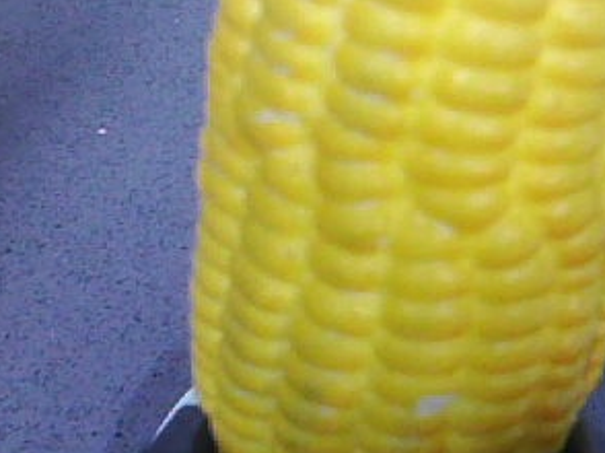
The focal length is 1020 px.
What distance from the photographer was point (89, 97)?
530 mm

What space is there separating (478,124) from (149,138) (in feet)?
1.475

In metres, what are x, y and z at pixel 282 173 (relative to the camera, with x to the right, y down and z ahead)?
(-0.002, -0.004, 0.086)

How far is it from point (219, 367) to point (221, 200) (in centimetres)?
1.8

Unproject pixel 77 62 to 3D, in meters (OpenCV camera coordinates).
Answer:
(-0.117, -0.086, 0.545)

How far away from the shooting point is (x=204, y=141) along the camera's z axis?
9.7 cm

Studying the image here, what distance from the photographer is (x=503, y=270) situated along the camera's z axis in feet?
0.282

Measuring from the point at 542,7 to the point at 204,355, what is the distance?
50 millimetres

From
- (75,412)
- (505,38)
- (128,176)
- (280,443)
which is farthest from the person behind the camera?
(128,176)

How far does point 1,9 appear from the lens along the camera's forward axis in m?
0.561

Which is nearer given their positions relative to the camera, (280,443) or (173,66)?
(280,443)

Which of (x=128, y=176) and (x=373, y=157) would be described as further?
(x=128, y=176)

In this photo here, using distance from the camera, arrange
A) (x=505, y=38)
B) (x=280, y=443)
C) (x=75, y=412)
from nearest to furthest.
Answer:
1. (x=505, y=38)
2. (x=280, y=443)
3. (x=75, y=412)

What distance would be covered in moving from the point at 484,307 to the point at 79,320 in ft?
1.257

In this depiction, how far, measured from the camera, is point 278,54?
83 millimetres

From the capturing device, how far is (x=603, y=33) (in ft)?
0.259

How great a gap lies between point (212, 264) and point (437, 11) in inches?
1.39

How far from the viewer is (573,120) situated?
0.267ft

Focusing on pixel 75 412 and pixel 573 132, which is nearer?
pixel 573 132

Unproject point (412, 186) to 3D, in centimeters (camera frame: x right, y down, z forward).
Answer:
(0.9, -0.3, 8.3)

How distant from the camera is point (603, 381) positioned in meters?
0.461

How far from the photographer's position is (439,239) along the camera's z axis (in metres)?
0.084
